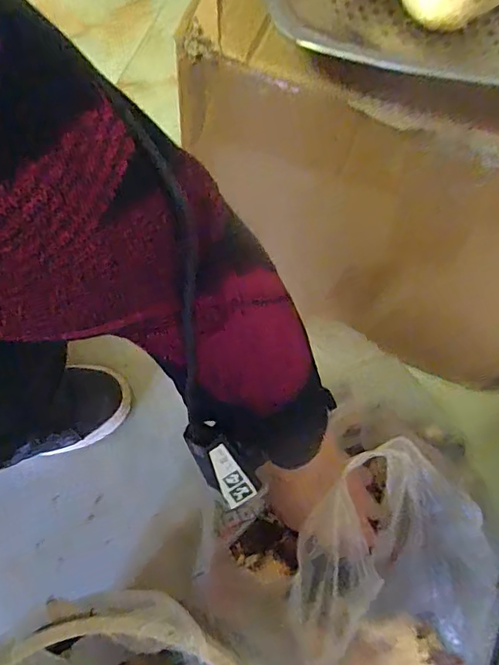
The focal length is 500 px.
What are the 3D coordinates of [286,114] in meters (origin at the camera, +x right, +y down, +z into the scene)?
(0.022, -0.150, 0.363)

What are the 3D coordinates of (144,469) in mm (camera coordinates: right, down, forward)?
(-128, 163, 574)

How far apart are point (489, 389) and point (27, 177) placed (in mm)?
657

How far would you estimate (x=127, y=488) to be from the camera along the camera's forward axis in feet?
1.866

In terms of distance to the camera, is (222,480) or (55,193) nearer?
(55,193)

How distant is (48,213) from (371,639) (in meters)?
0.440

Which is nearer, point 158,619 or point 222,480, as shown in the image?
point 158,619

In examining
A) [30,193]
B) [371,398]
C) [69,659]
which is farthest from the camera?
[371,398]

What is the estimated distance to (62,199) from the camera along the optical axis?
148 mm

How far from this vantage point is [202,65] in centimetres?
35.7

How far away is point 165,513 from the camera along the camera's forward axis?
22.09 inches

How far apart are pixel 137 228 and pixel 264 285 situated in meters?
0.089

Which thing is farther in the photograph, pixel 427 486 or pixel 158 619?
pixel 427 486

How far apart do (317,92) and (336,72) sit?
0.049ft

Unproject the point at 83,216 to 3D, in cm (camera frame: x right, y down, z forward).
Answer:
(-5.4, -3.6, 15.6)

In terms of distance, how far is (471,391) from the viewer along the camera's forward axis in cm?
66.7

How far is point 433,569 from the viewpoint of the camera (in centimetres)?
43.9

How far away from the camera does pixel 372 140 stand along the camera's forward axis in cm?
36.1

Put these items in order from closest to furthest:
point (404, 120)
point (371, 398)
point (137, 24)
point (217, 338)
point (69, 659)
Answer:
point (217, 338) < point (69, 659) < point (404, 120) < point (371, 398) < point (137, 24)

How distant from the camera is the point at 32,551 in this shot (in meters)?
0.538

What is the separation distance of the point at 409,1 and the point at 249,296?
242mm

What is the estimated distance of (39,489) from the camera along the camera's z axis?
0.555 m

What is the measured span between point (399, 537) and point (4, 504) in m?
0.429
